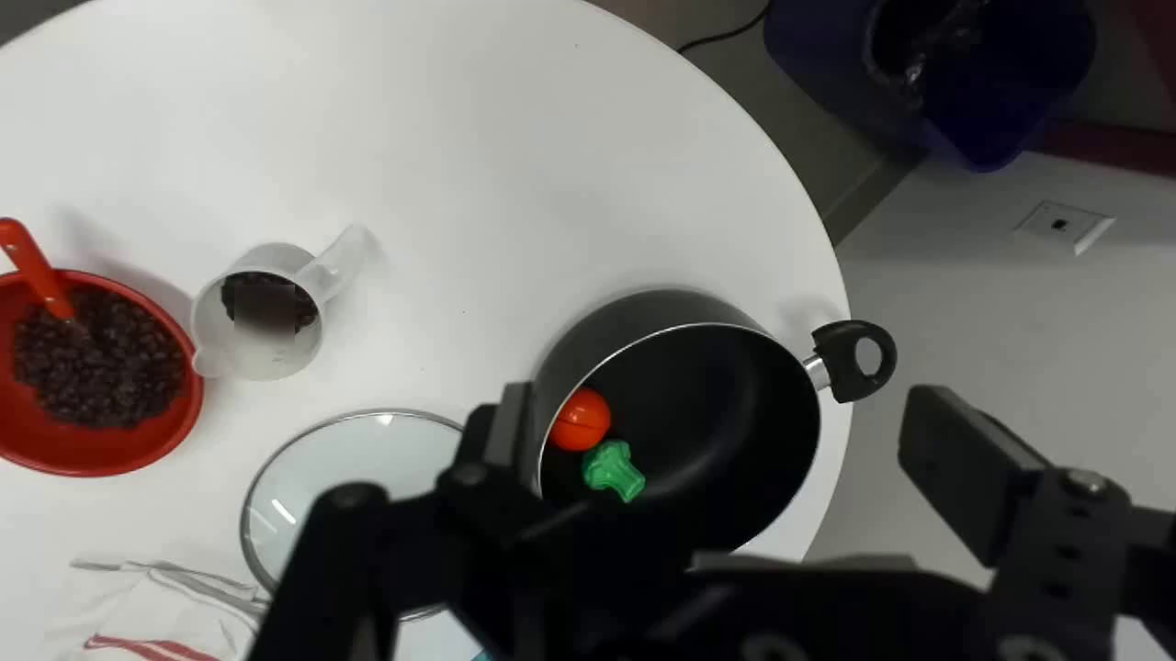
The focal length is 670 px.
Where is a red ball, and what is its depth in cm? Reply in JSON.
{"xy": [581, 420], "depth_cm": 57.8}
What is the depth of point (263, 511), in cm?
60.0
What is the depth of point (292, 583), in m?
0.091
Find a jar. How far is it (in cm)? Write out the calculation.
Position in the image: (262, 357)
Edges: (272, 243), (300, 370)
Size in pixels = √((300 − 272)² + (370 − 243)²) = 130 px
True size ≈ 10.2 cm
Distance from the camera = focal length × true size ÷ size in pixels = 670 × 10.2 ÷ 130 = 52.6 cm
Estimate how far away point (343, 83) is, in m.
0.479
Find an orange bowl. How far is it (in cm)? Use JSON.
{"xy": [102, 458], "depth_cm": 50.8}
